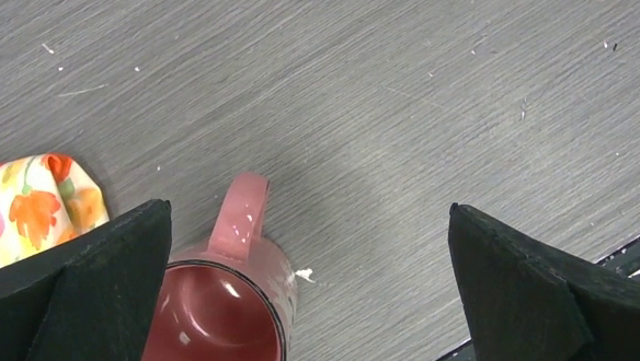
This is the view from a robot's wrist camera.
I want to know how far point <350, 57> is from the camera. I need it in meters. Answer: 0.33 m, roughly.
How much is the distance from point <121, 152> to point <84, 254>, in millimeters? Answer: Straight line: 257 mm.
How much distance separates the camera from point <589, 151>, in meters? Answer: Roughly 0.33 m from the viewpoint.
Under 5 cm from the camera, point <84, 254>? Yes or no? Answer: No
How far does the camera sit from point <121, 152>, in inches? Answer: The depth is 13 in.
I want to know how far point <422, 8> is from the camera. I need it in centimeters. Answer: Estimated at 33 cm.
